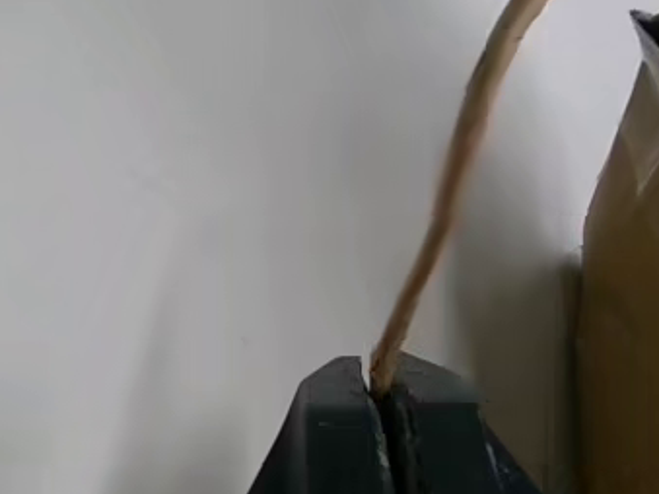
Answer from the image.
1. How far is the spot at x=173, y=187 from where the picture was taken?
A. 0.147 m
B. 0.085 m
A
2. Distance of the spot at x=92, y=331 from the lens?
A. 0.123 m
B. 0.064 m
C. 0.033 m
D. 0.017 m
A
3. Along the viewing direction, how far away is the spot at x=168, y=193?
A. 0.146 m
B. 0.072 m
A
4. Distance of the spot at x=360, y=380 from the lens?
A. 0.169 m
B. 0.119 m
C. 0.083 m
C
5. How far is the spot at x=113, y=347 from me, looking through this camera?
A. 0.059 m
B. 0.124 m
B
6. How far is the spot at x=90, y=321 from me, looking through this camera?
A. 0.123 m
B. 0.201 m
A
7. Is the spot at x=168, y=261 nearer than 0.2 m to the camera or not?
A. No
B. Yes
B
